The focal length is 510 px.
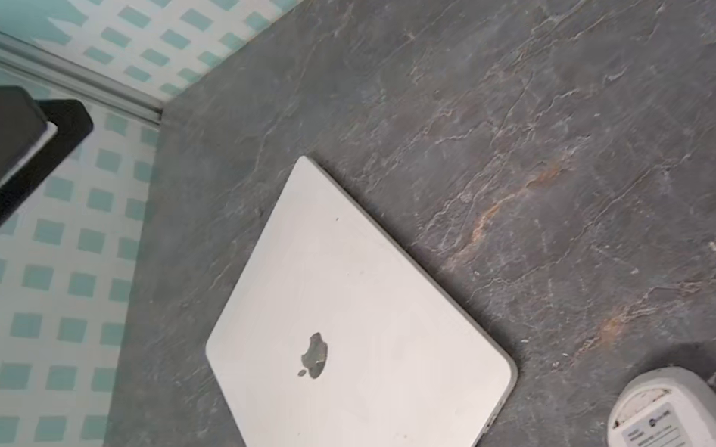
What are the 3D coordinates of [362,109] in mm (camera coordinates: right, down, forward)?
(8, -97, 481)

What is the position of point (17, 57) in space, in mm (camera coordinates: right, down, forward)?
(-444, -208, 827)

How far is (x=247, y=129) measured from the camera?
64.4 cm

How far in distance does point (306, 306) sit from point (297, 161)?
155 mm

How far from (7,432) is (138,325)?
187 millimetres

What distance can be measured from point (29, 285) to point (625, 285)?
2.553 feet

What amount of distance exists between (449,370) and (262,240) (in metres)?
0.267

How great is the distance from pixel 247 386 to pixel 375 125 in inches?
9.72

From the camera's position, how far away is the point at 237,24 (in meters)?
0.738

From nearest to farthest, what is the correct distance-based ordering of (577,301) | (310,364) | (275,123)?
1. (577,301)
2. (310,364)
3. (275,123)

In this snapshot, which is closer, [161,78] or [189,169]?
[189,169]

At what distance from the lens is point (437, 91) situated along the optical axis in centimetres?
41.0

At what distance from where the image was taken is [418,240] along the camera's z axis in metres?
0.383

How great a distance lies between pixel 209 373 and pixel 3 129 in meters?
0.407

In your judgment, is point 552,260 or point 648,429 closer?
point 648,429

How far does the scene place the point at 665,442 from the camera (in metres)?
0.196

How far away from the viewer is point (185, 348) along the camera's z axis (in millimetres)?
624

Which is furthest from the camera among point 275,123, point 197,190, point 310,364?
point 197,190

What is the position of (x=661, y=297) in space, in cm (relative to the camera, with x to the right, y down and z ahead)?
(15.8, 3.6, 23.6)

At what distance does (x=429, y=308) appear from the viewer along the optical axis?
34.6cm

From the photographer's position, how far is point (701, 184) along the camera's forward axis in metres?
0.233

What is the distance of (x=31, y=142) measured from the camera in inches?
8.16

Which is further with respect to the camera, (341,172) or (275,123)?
(275,123)
